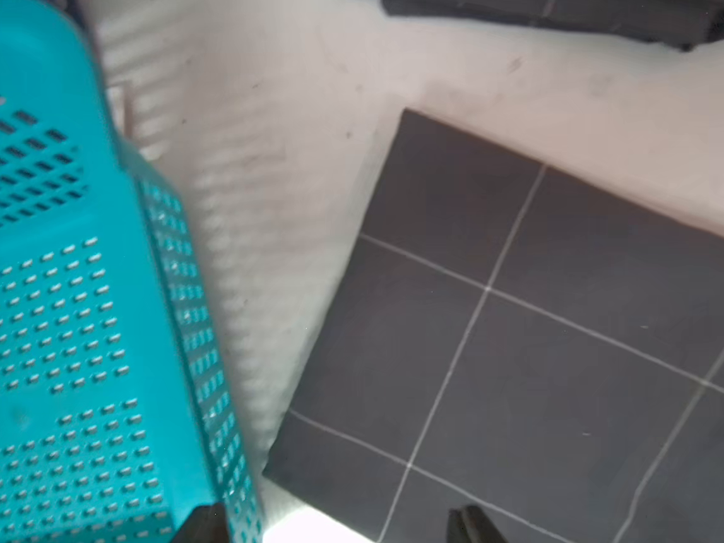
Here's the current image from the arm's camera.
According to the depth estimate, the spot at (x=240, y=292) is 23.3 centimetres from the camera.
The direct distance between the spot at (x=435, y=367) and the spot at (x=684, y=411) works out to 11.1 centimetres.
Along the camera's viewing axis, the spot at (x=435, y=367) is 20.6 centimetres out.
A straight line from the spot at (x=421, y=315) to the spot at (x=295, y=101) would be 12.4 centimetres long.
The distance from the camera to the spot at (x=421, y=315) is 20.5 centimetres.
